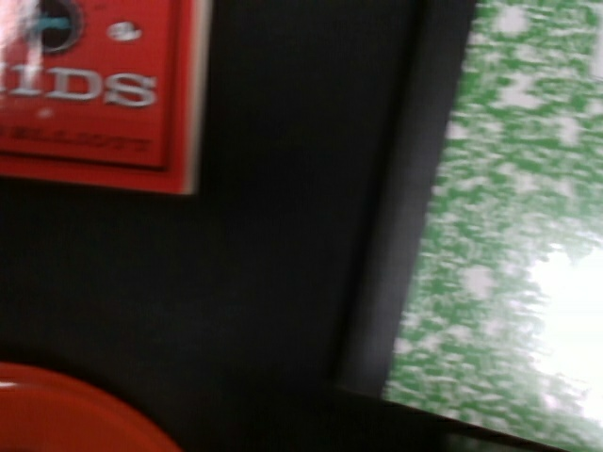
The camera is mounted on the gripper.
Operator: Estimate how far from the lens the spot at <137, 426> is. No need to be exact. Reply in plain English.
Robot: The camera is 215 millimetres from the spot at <137, 426>.
Operator: What's the depth of the spot at <351, 189> in this frame? No need to be exact. Reply in plain English.
Robot: About 223 millimetres from the camera.
Operator: The spot at <478, 337> — depth? No need to be exact. Reply in plain English.
Robot: 215 millimetres or so.
Operator: What is the direct line distance between the spot at <351, 189> and the spot at <50, 413>? No need to be exact. Reply in plain English.
Robot: approx 146 millimetres
